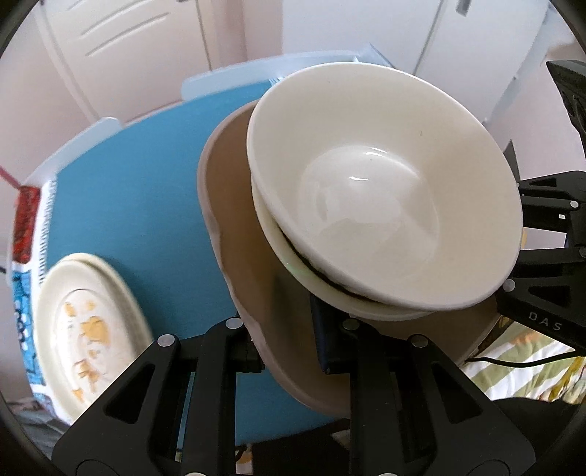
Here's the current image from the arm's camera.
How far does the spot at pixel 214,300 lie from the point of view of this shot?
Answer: 17.1 cm
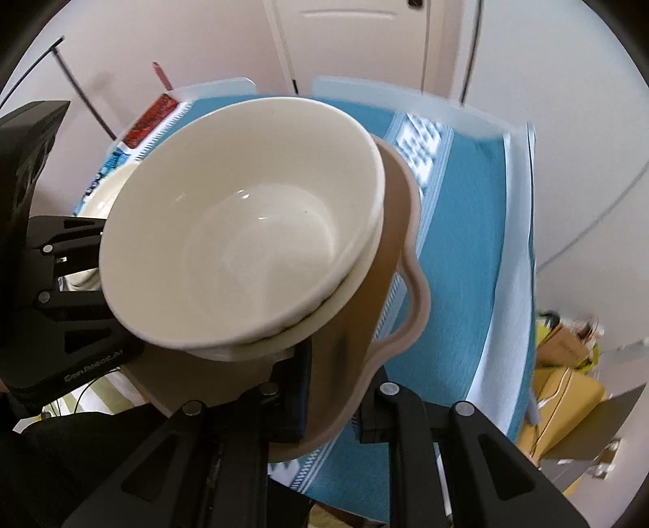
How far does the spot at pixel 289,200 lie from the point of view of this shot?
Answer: 13.3 cm
